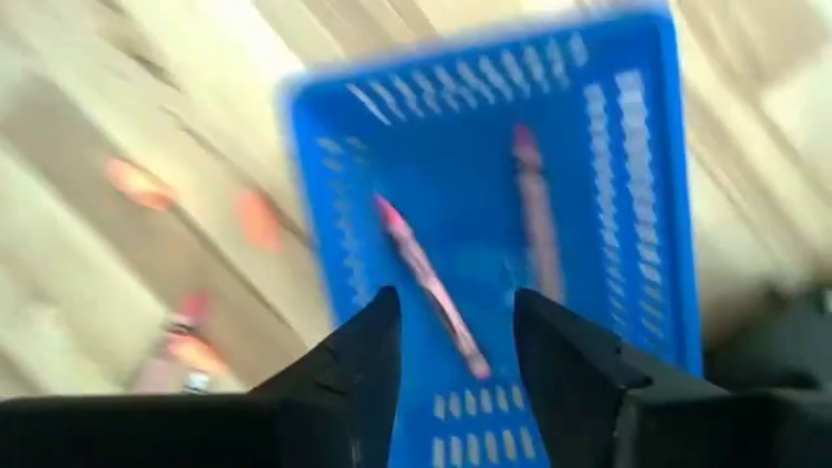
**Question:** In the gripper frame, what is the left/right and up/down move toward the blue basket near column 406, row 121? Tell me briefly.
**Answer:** Move 18 mm to the left and 38 mm up.

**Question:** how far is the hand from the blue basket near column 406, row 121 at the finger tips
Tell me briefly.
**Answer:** The fingertips are 87 mm from the blue basket.

